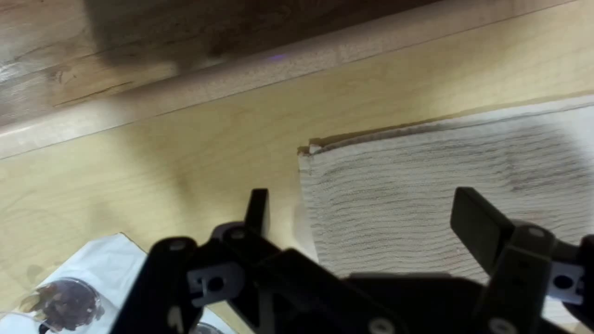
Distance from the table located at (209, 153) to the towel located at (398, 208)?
180 mm
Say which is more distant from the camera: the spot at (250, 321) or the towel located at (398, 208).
The towel located at (398, 208)
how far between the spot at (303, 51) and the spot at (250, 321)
229 mm
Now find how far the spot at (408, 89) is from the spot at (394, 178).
79 mm
